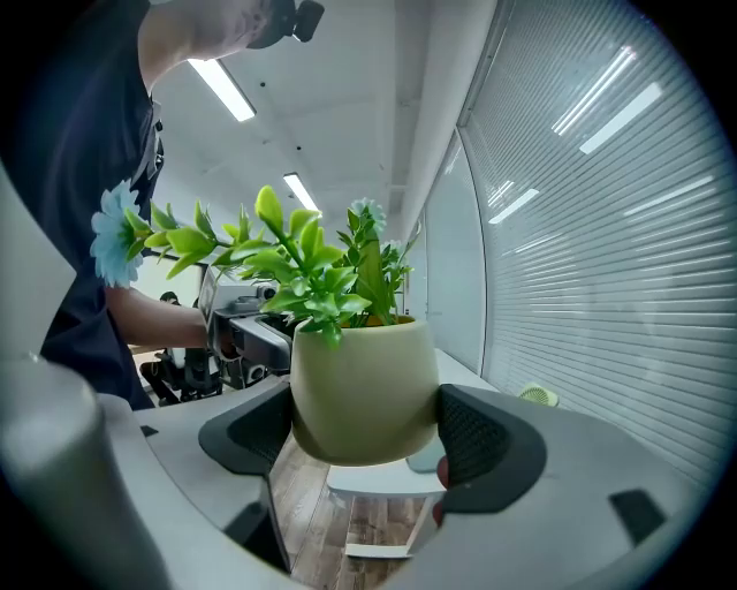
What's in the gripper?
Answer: A potted plant
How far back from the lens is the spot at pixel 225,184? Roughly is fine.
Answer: 220 centimetres.
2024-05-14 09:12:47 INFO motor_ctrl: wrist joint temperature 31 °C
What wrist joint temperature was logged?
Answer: 31 °C
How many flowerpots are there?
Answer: Just one
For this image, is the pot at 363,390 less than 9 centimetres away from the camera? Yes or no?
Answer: Yes.
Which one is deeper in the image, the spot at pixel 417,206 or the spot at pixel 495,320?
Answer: The spot at pixel 417,206.
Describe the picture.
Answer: A wide-angle view of a bright indoor room with blinds on the right, where a potted plant is held up between two dark gripper pads and a person in dark clothing stands on the left.
